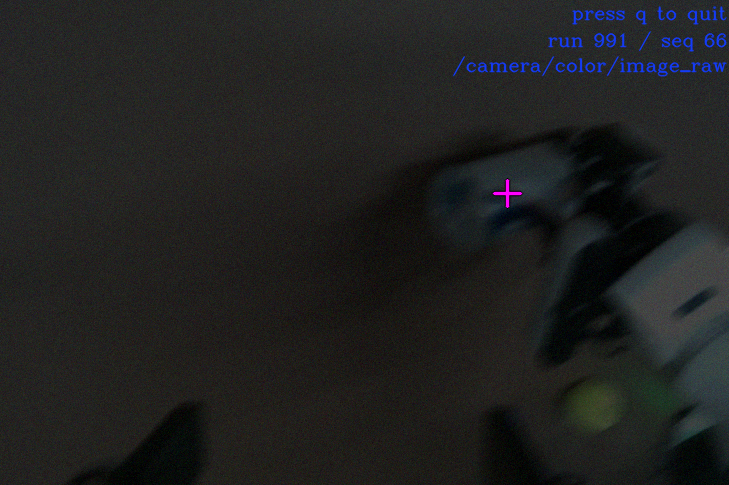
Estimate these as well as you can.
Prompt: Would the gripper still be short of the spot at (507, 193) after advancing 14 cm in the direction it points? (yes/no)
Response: yes

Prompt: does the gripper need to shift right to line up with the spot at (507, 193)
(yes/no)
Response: yes

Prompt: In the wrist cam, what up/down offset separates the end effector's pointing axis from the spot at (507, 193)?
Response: up by 9.1 cm

